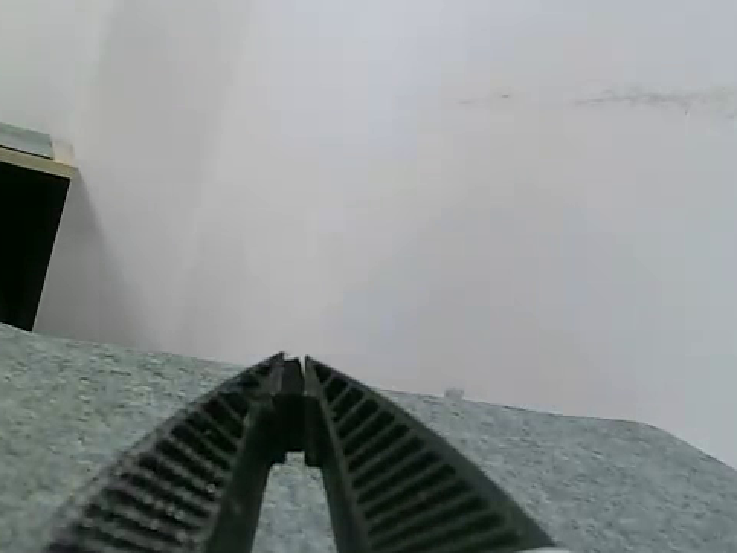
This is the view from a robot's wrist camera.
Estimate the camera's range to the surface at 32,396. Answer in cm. It's roughly 24.2 cm from the lens.
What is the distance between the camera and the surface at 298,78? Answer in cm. 99.5 cm.
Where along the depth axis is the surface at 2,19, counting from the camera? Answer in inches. Somewhere near 51.7 in.
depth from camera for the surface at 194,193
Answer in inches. Somewhere near 46.6 in.
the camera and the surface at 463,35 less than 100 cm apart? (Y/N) Y
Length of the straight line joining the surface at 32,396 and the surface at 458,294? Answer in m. My estimate is 0.522 m.
